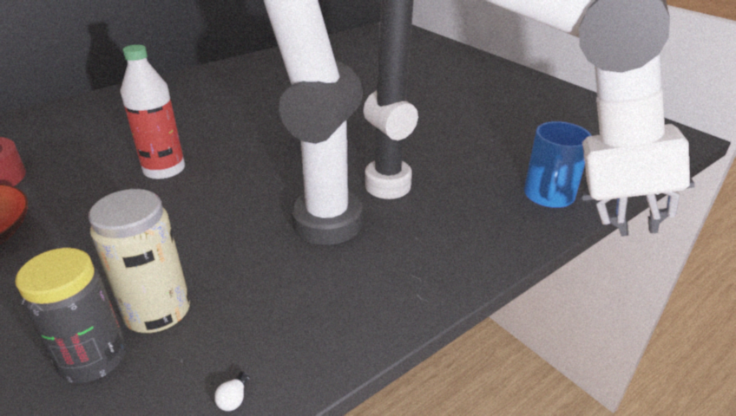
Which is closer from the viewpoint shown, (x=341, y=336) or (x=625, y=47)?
(x=625, y=47)

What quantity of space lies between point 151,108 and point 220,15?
1.750ft

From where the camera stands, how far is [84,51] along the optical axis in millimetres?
1109

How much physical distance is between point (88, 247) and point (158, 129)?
20.6cm

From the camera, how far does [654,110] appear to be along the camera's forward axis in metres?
0.528

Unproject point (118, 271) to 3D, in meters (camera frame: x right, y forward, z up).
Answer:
(-0.255, 0.554, -0.065)

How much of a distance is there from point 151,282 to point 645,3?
0.543 m

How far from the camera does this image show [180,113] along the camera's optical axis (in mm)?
1065

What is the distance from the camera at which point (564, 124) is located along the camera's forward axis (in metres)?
0.818

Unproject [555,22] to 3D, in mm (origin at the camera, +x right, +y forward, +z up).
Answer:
(180, 521, 178)

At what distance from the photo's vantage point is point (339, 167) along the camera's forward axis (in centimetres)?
69.9

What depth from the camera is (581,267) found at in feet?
4.495

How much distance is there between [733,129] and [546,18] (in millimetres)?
670

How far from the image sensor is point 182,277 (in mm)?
618

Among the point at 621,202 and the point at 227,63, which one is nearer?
the point at 621,202

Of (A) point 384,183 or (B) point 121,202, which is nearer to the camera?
(B) point 121,202

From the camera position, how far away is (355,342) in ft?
1.984
